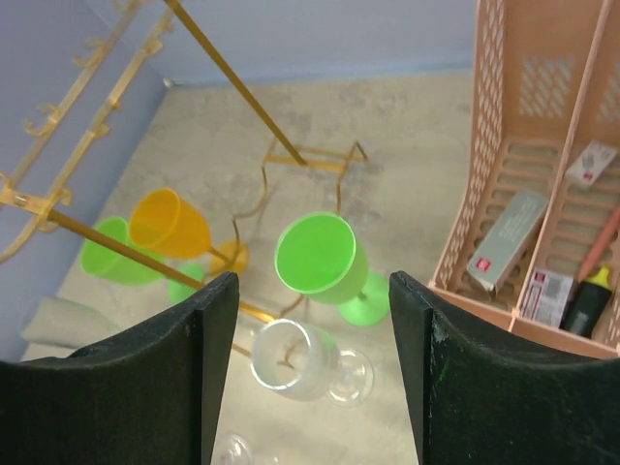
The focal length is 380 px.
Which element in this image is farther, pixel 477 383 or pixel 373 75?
pixel 373 75

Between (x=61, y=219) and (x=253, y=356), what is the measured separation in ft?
0.625

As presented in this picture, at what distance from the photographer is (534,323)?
0.336 metres

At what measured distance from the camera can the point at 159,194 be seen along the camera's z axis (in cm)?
50.4

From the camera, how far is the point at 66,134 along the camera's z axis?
0.777 metres

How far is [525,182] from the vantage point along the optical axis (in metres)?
0.479

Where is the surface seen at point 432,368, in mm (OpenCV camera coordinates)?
(29, 33, 94)

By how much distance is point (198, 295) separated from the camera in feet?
0.378

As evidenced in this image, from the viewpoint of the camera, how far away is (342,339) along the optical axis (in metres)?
0.492

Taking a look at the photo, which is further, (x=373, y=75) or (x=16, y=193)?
(x=373, y=75)

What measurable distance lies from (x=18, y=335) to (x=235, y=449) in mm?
564

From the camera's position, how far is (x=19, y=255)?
73.3 cm

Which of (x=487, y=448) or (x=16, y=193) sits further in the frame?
(x=16, y=193)

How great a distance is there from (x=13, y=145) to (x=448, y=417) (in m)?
0.886

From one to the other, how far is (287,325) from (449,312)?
0.254 m

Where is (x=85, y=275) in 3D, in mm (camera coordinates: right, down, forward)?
(-461, 76, 753)

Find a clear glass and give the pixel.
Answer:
[291, 358]

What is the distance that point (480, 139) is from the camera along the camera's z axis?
0.392m
